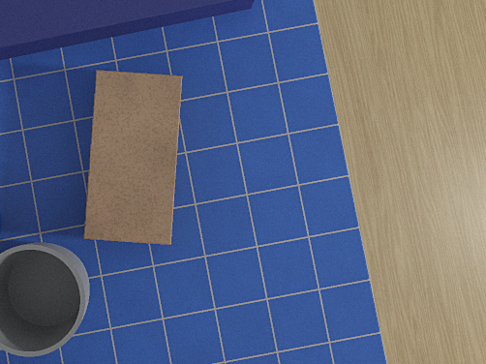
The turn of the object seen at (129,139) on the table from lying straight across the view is 86°.
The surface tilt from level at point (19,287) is 0°.
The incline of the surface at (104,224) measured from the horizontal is 0°.
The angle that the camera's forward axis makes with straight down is 5°.
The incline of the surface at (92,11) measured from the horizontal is 0°.
